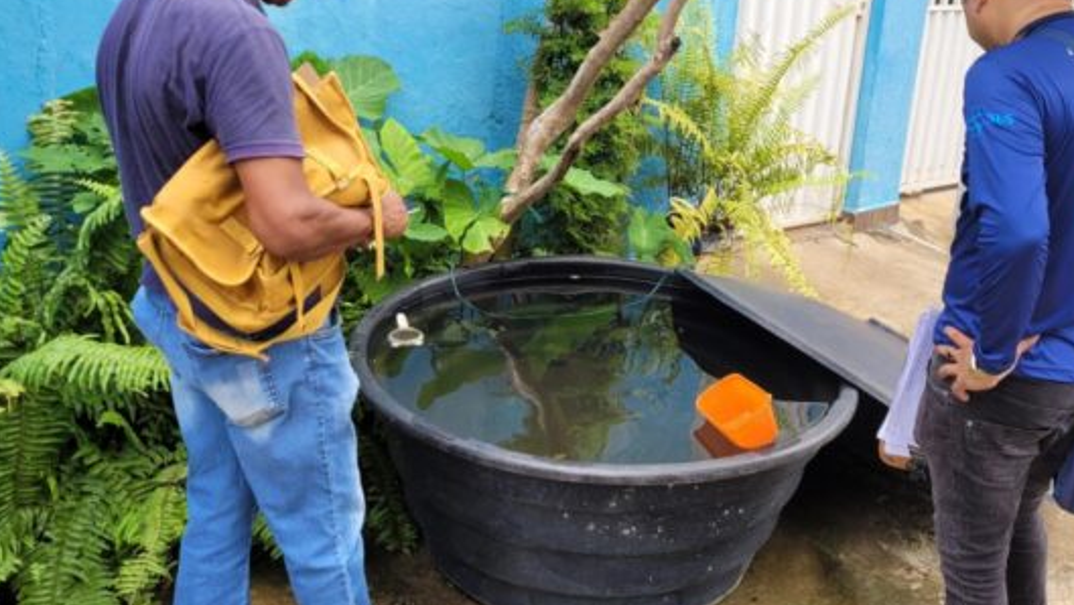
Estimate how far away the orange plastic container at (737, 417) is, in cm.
307.6
